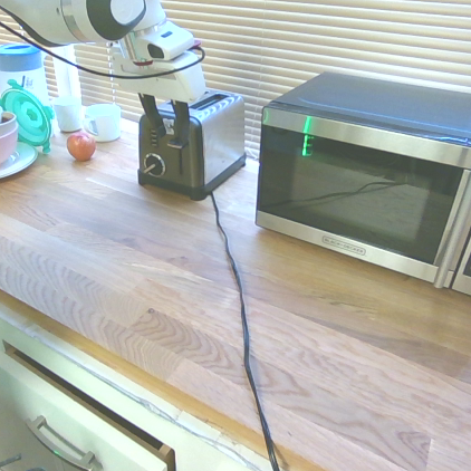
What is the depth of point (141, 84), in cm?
79.0
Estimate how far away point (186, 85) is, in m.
0.70
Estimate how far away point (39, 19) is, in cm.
62.7
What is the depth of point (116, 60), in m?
0.80
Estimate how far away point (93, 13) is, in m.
0.58
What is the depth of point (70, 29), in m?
0.62
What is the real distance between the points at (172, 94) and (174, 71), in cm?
4.4
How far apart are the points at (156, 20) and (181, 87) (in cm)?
10.7
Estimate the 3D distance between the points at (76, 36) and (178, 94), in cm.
18.3
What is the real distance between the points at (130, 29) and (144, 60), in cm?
10.0
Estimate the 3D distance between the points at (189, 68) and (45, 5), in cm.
21.9
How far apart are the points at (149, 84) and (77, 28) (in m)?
0.18
